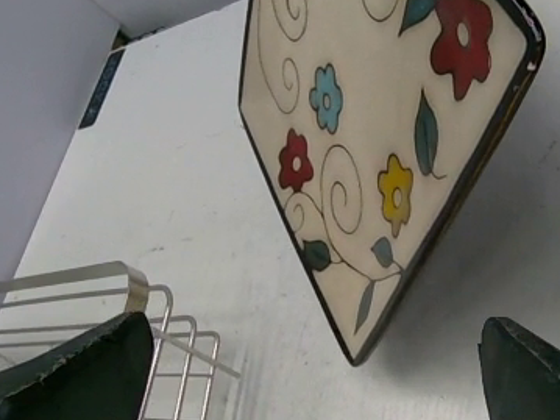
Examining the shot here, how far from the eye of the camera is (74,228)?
640 millimetres

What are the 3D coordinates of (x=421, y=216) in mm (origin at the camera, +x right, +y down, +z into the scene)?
(55, 2, 235)

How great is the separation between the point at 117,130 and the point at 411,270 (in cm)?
49.8

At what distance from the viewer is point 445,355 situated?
0.320 metres

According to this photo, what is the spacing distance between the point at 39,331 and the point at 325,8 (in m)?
0.437

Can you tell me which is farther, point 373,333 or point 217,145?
point 217,145

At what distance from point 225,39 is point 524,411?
0.562 m

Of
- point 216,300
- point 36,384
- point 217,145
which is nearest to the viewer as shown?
point 36,384

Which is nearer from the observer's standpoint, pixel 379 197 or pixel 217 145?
pixel 379 197

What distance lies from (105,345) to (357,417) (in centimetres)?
24.1

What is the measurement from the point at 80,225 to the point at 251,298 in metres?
0.274

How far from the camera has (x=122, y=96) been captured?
2.326ft

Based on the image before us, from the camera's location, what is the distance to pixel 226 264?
1.531 ft

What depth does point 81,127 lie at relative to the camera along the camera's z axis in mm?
738

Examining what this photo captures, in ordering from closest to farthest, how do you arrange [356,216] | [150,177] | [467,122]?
1. [467,122]
2. [356,216]
3. [150,177]

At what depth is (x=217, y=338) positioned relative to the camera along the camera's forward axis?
16.02 inches

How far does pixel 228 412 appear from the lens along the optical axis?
397 millimetres

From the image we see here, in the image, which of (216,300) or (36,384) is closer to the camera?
(36,384)

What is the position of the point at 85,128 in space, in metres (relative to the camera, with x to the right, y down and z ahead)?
(-0.222, -0.091, 0.732)

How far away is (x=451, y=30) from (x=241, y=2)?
1.539 feet

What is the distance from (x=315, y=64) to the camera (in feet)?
1.043

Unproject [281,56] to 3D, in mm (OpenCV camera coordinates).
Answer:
(2, -86, 355)

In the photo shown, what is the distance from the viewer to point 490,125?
0.191 m
